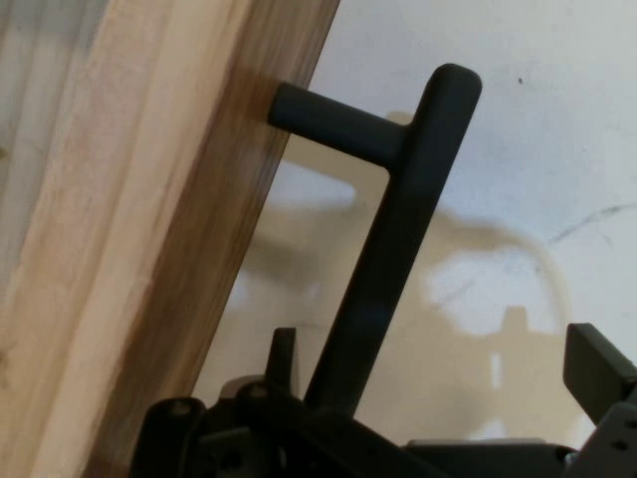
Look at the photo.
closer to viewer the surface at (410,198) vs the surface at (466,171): the surface at (410,198)
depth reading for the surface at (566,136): 9 inches
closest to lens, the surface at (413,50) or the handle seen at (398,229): the handle seen at (398,229)
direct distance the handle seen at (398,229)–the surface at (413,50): 4 inches
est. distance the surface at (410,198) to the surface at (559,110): 4 inches
